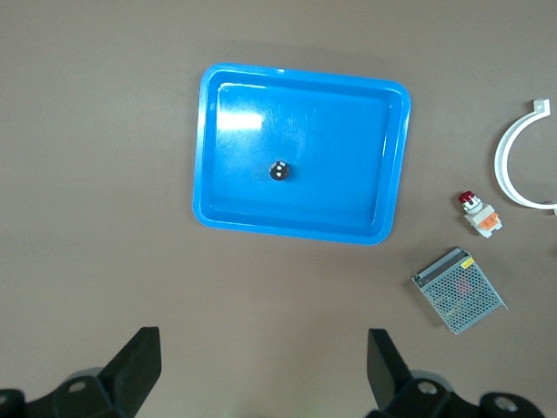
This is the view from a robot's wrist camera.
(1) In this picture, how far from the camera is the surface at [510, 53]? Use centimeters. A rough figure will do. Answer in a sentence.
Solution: It's roughly 56 cm from the lens.
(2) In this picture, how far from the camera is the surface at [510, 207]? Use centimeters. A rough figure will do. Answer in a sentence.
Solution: It's roughly 60 cm from the lens.
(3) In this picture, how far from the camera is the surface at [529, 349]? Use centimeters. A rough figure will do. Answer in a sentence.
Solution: It's roughly 64 cm from the lens.
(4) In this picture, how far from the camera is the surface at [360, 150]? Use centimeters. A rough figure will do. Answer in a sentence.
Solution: It's roughly 59 cm from the lens.
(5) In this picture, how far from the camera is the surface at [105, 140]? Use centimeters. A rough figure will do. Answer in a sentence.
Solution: It's roughly 61 cm from the lens.
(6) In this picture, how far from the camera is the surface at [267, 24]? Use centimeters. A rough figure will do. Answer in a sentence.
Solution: It's roughly 57 cm from the lens.
